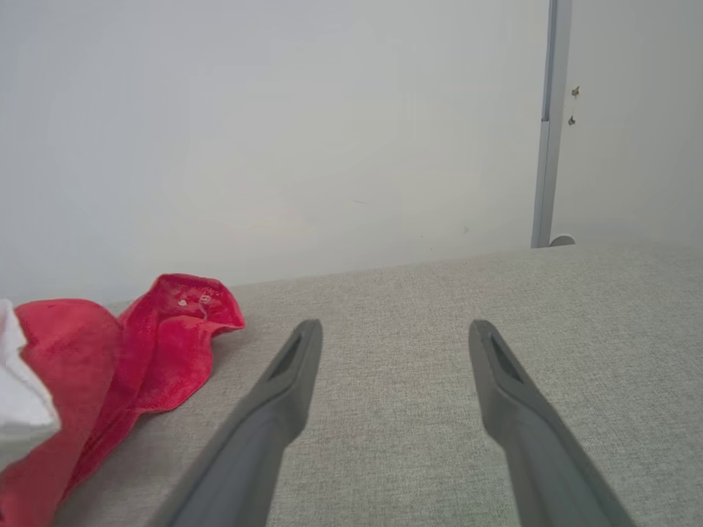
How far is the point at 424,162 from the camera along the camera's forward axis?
0.467m

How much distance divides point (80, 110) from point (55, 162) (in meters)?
0.079

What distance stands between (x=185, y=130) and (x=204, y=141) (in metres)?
0.024

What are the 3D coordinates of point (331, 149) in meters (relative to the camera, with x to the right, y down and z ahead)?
(-0.025, -0.140, 0.465)

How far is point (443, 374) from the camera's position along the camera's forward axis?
0.727 ft

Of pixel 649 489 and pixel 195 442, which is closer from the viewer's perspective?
pixel 649 489

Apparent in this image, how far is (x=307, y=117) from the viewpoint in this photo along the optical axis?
45.0cm

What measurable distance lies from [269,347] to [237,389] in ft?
0.132

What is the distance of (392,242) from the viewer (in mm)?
519

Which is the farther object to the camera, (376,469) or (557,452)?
(376,469)

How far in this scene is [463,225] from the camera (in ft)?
1.654

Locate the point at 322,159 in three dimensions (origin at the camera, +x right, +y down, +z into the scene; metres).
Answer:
(-0.035, -0.129, 0.471)

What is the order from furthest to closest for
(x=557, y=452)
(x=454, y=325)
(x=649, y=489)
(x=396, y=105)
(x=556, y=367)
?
(x=396, y=105) → (x=454, y=325) → (x=556, y=367) → (x=649, y=489) → (x=557, y=452)

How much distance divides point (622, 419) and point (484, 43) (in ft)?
1.313

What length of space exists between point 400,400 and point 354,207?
32.7 cm

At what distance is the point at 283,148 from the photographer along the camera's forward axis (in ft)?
1.532

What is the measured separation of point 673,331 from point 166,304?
335 millimetres

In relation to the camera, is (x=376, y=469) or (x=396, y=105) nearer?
(x=376, y=469)

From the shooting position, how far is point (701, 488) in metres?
0.139

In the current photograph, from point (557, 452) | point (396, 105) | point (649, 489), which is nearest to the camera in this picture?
point (557, 452)

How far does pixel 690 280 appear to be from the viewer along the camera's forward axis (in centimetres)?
25.9

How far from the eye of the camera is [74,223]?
0.524 metres

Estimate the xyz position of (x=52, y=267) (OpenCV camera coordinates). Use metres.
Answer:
(-0.423, 0.005, 0.558)
